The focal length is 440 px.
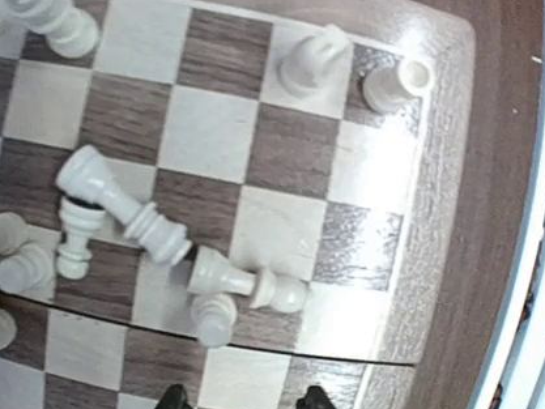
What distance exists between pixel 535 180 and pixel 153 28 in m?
0.190

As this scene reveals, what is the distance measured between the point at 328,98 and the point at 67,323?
0.127 metres

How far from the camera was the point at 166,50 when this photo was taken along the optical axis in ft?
0.478

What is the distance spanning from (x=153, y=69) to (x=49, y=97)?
4.0 centimetres

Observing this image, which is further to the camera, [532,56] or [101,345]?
[532,56]

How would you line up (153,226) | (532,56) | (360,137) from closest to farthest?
1. (153,226)
2. (360,137)
3. (532,56)

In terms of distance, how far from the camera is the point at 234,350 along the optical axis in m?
0.156

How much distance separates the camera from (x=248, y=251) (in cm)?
15.4

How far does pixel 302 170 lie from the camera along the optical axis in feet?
0.508

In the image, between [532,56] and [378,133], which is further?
[532,56]

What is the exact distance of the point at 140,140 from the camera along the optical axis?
147 mm

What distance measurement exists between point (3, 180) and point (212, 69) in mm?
88

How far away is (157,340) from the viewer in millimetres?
152

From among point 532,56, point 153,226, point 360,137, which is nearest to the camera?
point 153,226

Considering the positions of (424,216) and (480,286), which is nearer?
(424,216)

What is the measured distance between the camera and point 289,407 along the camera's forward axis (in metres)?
0.161

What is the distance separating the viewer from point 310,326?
0.159 metres

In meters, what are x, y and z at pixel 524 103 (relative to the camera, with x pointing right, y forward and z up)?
(0.127, 0.193, 0.048)

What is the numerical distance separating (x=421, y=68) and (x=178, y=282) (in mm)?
109

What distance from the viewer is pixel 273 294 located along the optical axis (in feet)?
0.473

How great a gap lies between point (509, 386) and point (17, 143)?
261 mm

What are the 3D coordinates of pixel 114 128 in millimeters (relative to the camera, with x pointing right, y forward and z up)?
(-55, 145, 26)

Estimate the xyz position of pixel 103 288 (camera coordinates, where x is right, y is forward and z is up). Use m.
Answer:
(-0.060, 0.149, -0.031)
